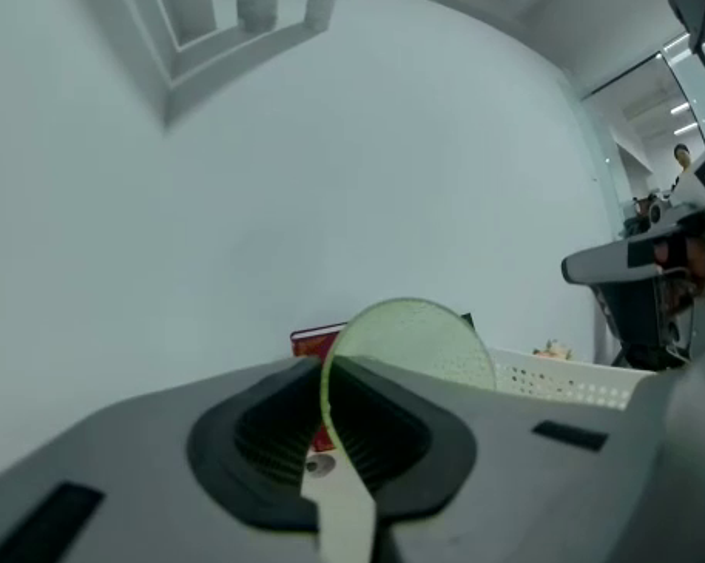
- Is point (238, 349) more in the foreground than point (532, 224)? Return JSON.
- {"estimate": true}
- Tell me how far it is between point (296, 255) and point (158, 273). (in m) Return JSON.
- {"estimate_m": 0.309}
- Along the viewing direction, how far away is point (158, 273) in m? Return JSON.
- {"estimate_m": 0.391}
- What distance is point (355, 139) from the camera at in m? Return JSON.
- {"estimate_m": 0.553}
- How far is point (312, 88) from where the picture was taken in m? Return JSON.
- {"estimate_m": 0.510}
